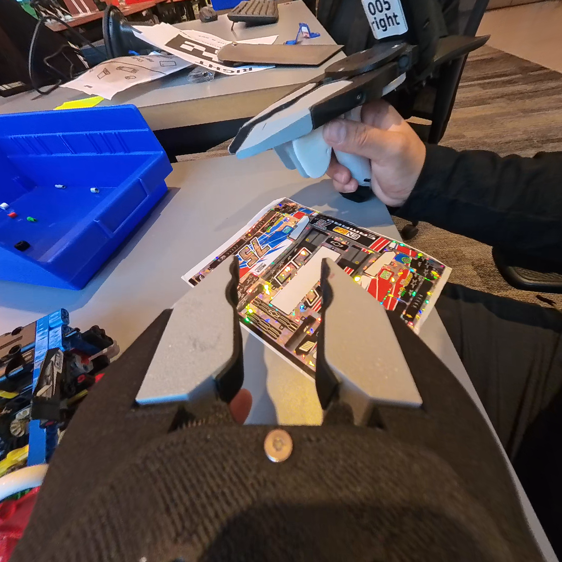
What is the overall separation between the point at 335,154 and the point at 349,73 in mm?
65

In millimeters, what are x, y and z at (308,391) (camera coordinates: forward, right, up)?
(161, 19, -76)

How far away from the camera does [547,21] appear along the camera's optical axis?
3.05 m

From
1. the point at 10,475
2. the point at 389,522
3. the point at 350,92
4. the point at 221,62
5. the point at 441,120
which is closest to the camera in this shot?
the point at 389,522

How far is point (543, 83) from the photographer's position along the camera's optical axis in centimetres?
200.8

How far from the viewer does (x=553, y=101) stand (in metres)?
1.79

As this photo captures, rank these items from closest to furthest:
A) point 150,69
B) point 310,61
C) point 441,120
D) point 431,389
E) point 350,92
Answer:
point 431,389 → point 350,92 → point 310,61 → point 150,69 → point 441,120

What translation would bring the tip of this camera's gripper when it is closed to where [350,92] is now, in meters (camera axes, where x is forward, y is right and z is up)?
(0.016, 0.050, 0.120)

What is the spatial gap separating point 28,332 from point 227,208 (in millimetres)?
217

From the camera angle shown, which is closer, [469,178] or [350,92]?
[350,92]

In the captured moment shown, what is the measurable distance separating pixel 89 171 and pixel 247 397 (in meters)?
0.41

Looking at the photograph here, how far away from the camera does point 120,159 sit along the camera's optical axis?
32.9 centimetres

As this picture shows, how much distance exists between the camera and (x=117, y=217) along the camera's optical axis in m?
0.26

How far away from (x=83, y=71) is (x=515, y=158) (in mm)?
912

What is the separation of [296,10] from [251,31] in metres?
0.31

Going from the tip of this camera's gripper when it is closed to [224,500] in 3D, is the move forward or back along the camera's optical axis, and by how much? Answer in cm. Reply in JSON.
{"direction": "back", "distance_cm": 11.0}

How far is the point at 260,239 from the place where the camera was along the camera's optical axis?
261mm

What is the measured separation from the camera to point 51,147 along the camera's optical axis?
0.34m

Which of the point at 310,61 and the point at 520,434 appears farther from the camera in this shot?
the point at 310,61

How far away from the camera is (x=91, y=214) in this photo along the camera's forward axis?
236mm

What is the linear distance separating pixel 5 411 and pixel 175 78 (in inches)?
20.70

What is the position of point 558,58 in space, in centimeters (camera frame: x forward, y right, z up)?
(227.6, 268.0, 214.9)

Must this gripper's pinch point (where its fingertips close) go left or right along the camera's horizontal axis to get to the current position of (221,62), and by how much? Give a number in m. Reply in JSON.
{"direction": "left", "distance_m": 0.109}

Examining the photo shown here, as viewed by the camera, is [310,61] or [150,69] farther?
[150,69]

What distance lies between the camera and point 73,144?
32.8 cm

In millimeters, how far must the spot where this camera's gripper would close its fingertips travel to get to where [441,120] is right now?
903

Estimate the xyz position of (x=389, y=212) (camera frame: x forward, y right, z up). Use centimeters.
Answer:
(26.4, 12.1, 7.7)
